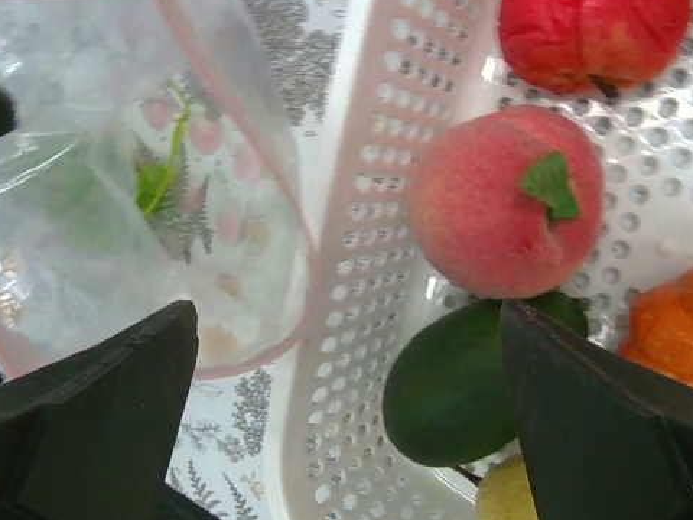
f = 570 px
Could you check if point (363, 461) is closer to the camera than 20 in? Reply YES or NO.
YES
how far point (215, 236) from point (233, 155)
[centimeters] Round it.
approximately 5 cm
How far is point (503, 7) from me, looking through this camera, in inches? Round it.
approximately 8 in
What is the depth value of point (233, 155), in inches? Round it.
approximately 13 in
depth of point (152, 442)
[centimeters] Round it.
approximately 12 cm
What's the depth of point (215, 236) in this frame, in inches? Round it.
approximately 14 in
